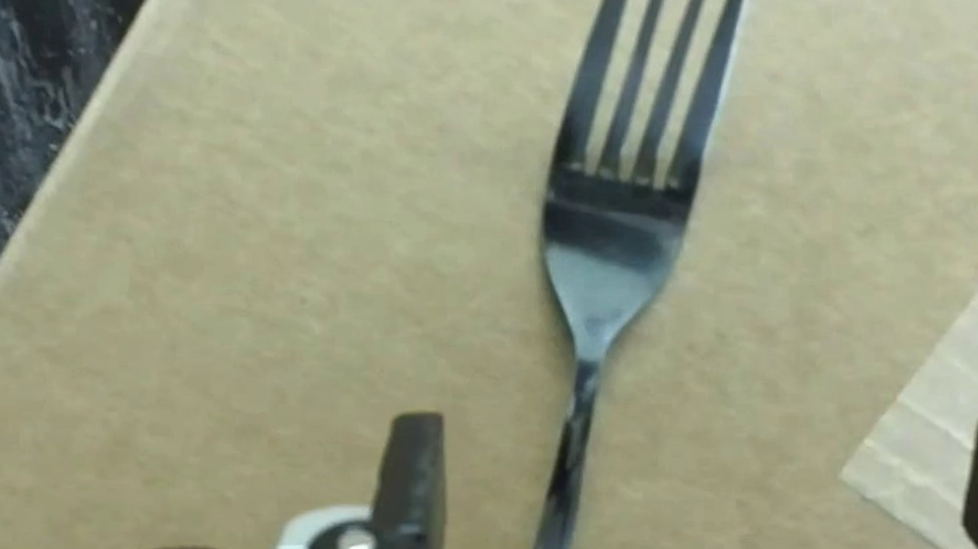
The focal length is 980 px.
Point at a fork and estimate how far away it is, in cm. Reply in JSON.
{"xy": [614, 216], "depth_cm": 17.3}
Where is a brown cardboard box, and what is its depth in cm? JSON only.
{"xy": [265, 286], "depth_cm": 17.4}
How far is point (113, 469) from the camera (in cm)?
17.7
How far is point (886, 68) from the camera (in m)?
0.175
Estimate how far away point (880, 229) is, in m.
0.180
